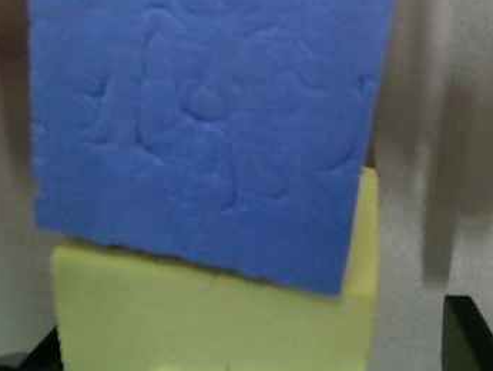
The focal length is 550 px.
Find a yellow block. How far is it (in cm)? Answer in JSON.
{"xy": [214, 357], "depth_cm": 11.0}
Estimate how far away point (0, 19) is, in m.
0.153
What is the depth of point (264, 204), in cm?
9.5
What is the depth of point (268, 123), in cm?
9.0
